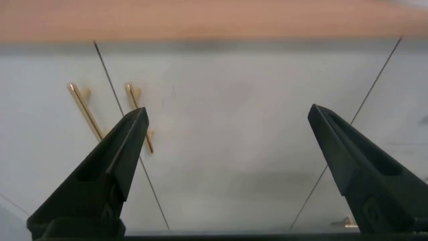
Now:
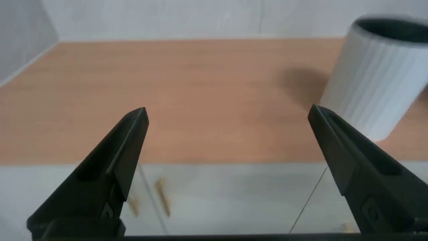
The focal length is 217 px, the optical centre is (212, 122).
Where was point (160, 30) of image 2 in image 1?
out of view
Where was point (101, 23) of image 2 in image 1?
out of view
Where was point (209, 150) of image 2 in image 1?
[202, 14]
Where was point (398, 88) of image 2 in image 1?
out of view
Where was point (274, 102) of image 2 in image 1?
out of view
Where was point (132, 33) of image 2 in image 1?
out of view
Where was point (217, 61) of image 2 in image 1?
out of view
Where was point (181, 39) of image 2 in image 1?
out of view
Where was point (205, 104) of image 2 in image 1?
out of view
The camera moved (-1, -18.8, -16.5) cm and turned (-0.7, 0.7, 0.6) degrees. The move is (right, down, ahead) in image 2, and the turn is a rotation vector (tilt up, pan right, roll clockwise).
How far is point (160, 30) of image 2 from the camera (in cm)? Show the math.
Match in image 1: out of view, so can't triangulate
Depth by eye ≈ 82.4 cm
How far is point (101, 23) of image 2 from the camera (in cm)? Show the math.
Match in image 1: out of view, so can't triangulate
Depth by eye ≈ 81.0 cm
